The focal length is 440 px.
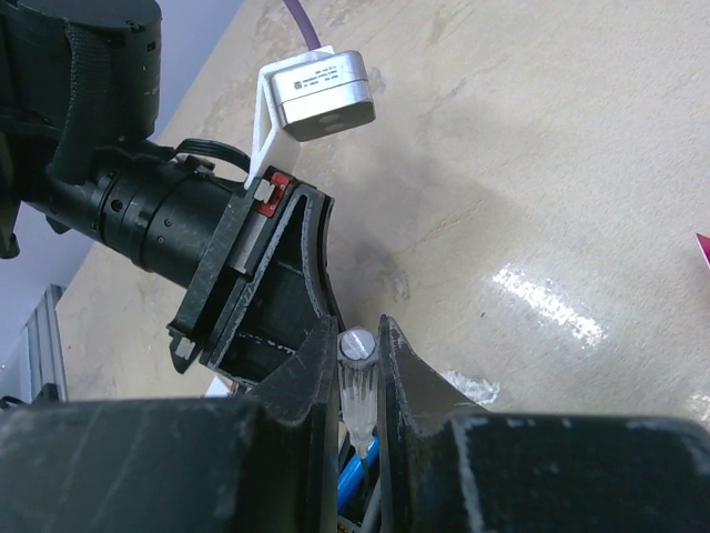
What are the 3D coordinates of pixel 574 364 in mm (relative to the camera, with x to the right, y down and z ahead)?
(91, 40, 188)

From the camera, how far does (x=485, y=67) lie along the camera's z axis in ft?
0.900

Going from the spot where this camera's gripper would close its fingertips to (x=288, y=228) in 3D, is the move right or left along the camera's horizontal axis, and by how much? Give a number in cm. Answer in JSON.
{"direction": "left", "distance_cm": 3.3}

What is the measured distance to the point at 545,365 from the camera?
19.5 cm

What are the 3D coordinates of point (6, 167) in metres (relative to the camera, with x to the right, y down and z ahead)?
(-0.160, -0.048, 0.193)

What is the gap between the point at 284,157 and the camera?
8.08 inches

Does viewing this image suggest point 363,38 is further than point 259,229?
Yes

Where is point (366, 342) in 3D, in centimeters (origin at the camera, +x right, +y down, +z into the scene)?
(0.1, 2.0, 12.4)

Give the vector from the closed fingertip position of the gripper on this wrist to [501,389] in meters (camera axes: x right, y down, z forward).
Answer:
(0.066, 0.036, 0.054)

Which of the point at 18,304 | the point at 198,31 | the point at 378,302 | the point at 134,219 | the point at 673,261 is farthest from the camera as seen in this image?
the point at 18,304

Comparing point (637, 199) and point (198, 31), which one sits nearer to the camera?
point (637, 199)

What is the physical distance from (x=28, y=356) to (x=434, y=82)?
66.0 centimetres

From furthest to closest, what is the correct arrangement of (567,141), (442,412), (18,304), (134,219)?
(18,304)
(567,141)
(134,219)
(442,412)

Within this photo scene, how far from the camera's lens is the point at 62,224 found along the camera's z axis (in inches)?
9.32

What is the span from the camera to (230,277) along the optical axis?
0.664 ft

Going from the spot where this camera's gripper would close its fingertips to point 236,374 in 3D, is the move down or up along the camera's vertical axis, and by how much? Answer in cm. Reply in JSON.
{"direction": "down", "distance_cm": 3.1}

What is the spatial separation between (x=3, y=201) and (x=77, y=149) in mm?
48

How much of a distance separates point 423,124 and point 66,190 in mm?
209

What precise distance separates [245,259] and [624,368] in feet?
0.551

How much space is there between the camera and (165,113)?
0.611 meters

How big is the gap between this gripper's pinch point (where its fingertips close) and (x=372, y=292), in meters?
0.122

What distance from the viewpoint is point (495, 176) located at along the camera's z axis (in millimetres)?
244

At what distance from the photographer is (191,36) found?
1.911 ft

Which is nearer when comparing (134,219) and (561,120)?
(134,219)

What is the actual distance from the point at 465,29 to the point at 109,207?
0.826ft

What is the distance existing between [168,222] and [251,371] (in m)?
0.081

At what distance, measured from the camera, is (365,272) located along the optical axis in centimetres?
27.9
